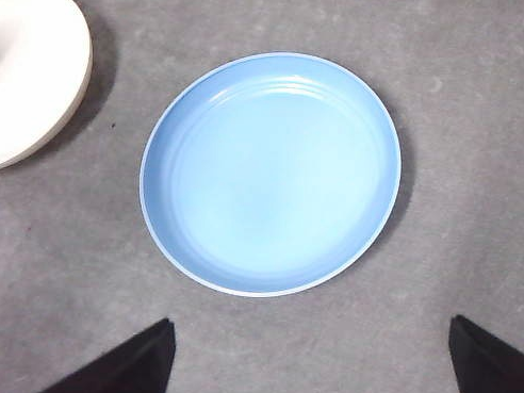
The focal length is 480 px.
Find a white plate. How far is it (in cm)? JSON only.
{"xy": [28, 37], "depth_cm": 46.8}
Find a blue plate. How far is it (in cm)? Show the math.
Pixel: (272, 168)
Edge pixels: (141, 174), (399, 174)
Size in pixels = 399 - 141 = 258 px
Real size: about 19.6 cm
Distance = focal length * real size / size in pixels = 480 * 19.6 / 258 = 36.5 cm
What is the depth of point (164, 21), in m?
0.455
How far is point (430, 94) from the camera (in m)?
0.393
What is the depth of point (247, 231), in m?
0.367
